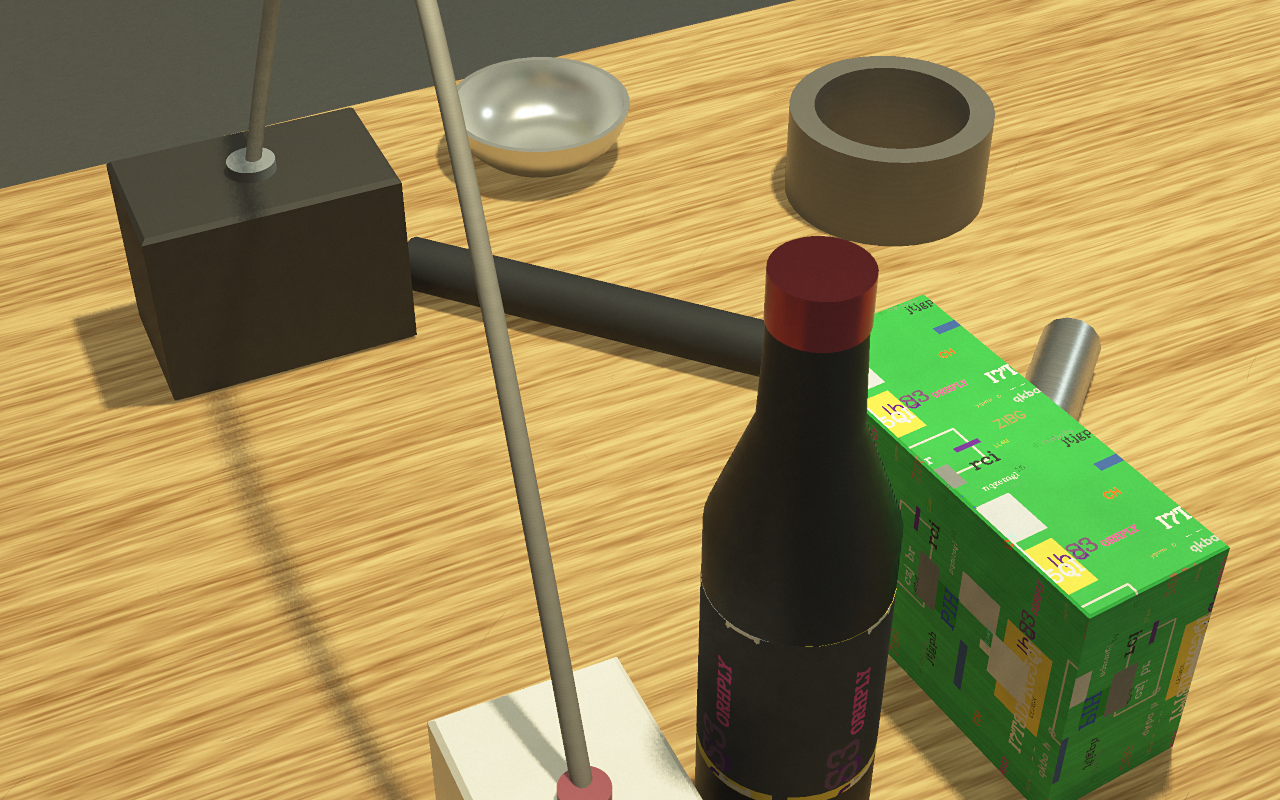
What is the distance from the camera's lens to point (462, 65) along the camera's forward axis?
2.245 meters

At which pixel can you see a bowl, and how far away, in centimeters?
(542, 114), 97.9 centimeters

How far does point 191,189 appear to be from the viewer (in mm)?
781

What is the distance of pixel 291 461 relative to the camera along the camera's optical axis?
0.779m

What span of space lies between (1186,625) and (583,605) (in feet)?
0.748

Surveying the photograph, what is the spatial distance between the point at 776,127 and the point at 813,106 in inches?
3.02

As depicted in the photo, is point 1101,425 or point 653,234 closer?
point 1101,425

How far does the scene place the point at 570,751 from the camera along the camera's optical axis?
1.790ft

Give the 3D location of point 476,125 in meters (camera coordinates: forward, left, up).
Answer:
(0.961, 0.085, 0.143)

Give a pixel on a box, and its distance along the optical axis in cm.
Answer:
(1031, 565), 59.1 cm

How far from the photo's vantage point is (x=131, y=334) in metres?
0.845

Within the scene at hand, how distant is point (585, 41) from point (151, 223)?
1578 millimetres

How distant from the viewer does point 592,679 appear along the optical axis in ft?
1.917

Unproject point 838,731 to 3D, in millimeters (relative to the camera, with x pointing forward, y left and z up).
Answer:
(574, -62, -103)

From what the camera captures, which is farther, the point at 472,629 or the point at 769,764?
the point at 472,629

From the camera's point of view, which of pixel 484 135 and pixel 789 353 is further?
pixel 484 135

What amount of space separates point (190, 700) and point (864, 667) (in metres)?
0.263

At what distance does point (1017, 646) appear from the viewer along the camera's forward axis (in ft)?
2.016

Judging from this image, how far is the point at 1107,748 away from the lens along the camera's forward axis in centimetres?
63.3
